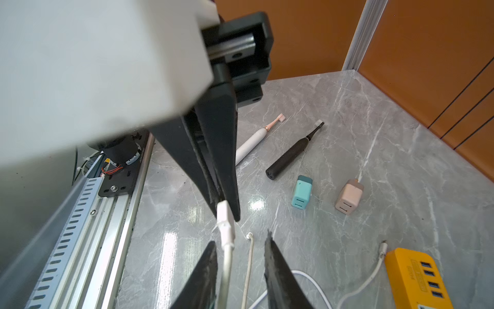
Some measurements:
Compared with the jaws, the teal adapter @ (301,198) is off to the right.
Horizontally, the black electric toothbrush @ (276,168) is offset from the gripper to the right.
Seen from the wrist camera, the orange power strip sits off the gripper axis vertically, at 0.161 meters down.
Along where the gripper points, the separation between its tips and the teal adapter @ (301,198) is 0.175 meters.
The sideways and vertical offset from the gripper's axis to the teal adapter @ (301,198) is 0.102 meters right and 0.118 meters down.
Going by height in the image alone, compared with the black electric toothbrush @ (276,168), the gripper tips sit lower.
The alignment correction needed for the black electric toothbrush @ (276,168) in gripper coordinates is 0.072 meters right and 0.106 meters down.
